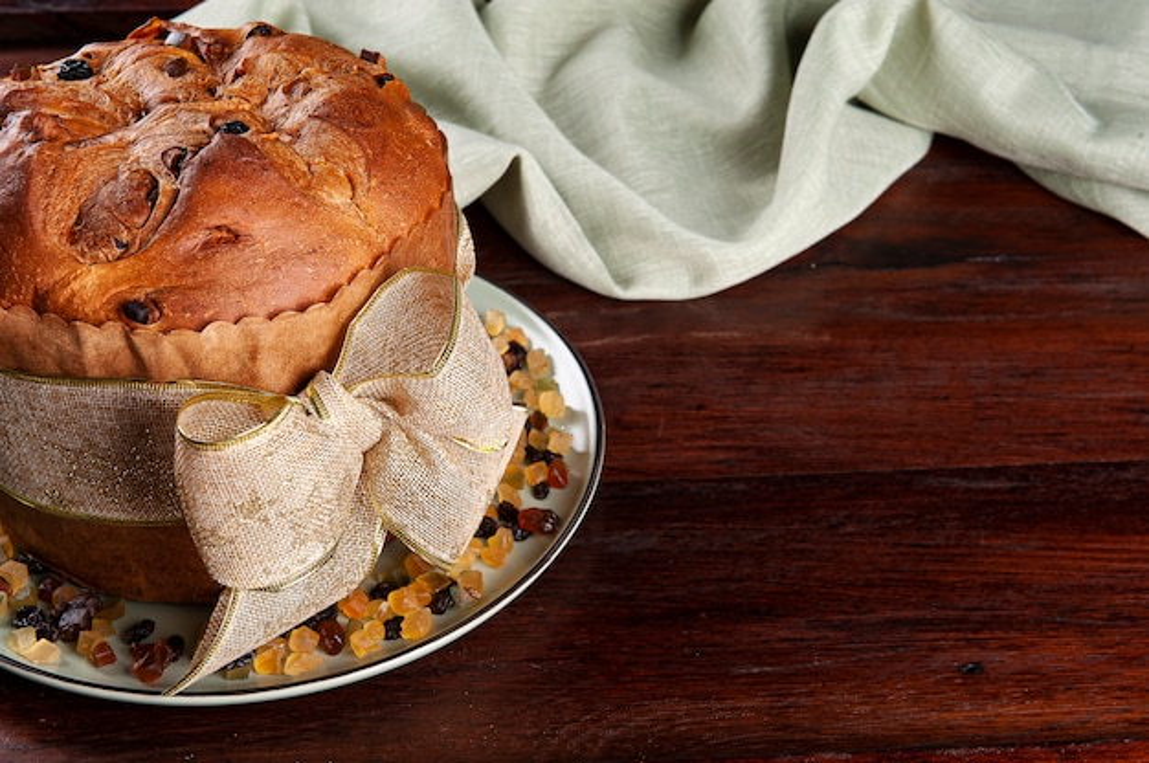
depth of the ribbon tail @ (283,602)
(Unit: cm) A rough figure will do. Spell it out.
Seventy-four centimetres
Along the viewing direction, how far away is the spot at pixel (294,455)? (Unit: cm) A rough figure will do. Spell it out.
Seventy-one centimetres
Say the depth of the ribbon loop @ (265,485). (Unit: cm) A rough figure will do. Spell it out.
Seventy centimetres
